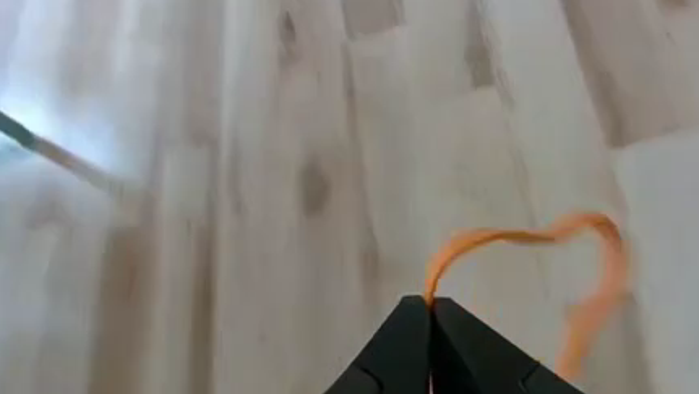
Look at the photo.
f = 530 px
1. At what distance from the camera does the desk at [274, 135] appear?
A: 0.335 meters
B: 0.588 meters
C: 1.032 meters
A
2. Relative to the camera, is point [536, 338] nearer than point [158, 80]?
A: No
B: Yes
B
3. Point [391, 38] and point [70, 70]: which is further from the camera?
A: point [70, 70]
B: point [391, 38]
A
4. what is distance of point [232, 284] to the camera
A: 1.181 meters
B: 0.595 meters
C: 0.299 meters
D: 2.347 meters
C
